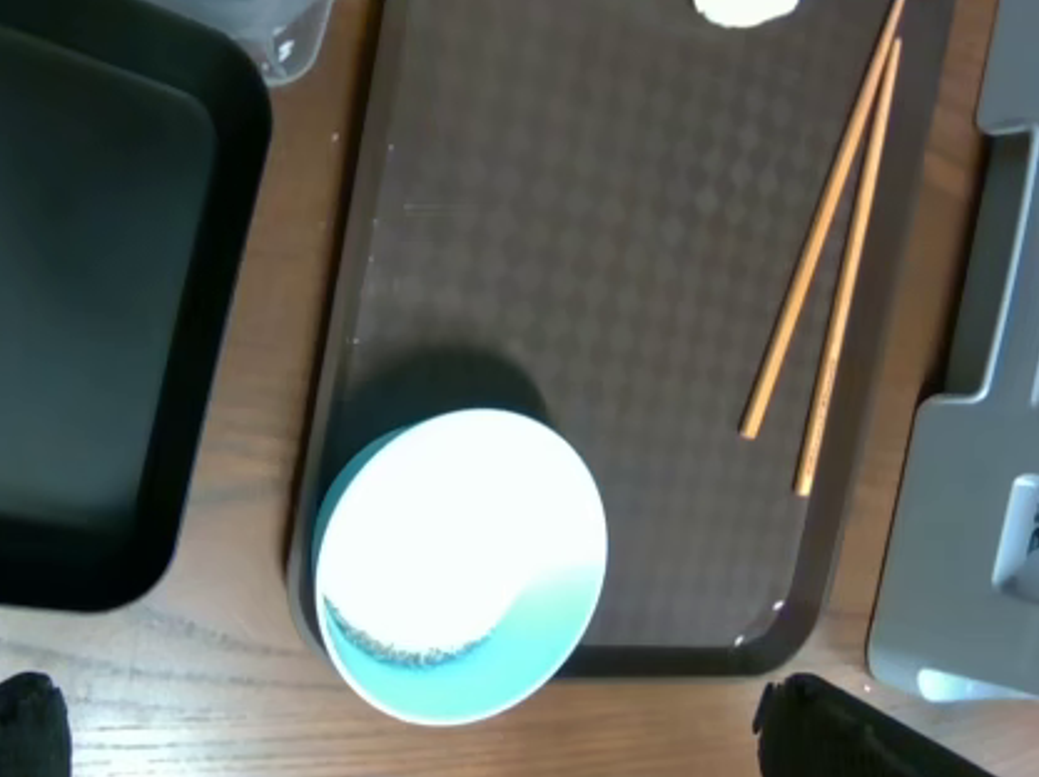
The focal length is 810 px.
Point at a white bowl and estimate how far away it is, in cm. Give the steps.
Pixel: (459, 534)
Edges: (460, 412), (460, 723)
Span in pixels = 723 - 412 = 311 px
Actual span ≈ 12.3 cm
Distance from the camera = focal length * actual span / span in pixels = 810 * 12.3 / 311 = 32.0 cm
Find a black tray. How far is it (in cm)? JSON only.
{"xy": [601, 135], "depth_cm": 35.0}
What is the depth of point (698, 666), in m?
0.412
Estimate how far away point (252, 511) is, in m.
0.310
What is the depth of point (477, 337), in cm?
33.8
